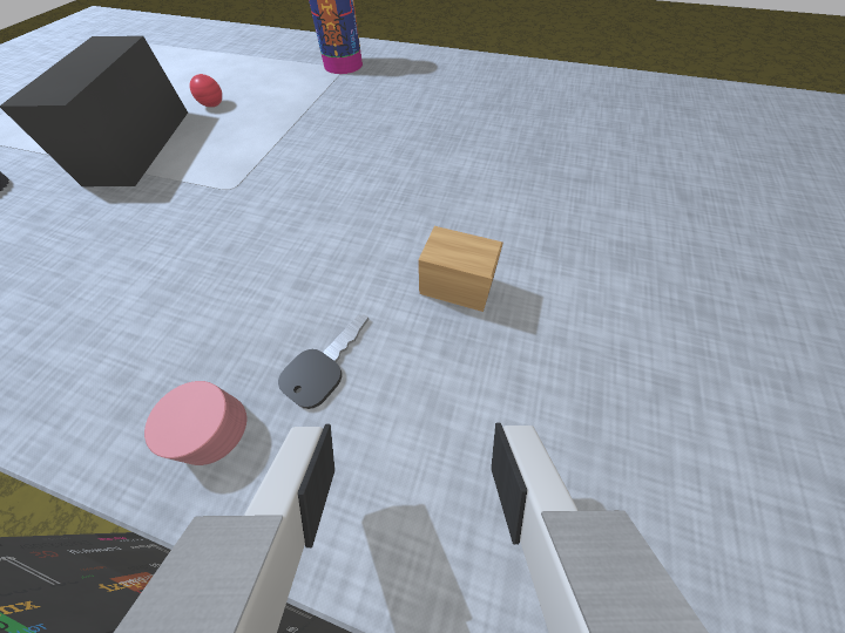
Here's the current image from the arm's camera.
Input: Please state the horizontal and vertical adjustment that aligns the gripper's axis with the ball at (205, 90).
Output: In the plane perpendicular to the gripper's axis, the tool must move to align with the ball at (205, 90) by 19.0 cm to the left and 18.6 cm up.
Input: Side offset from my fingertips to the key at (318, 369)?
Output: With respect to the gripper tips, the lateral displacement of the key at (318, 369) is 5.0 cm to the left.
Input: Is the cylinder at (195, 423) on the gripper's right or left side?
Output: To grasp the cylinder at (195, 423), the jaws have to slide left.
Input: What movement along the gripper's own three axes takes its tips to the block at (458, 267)?
Output: Seen from the gripper's frame, the fingertips reach the block at (458, 267) by moving 2.4 cm to the right, 5.6 cm up and 6.7 cm forward.
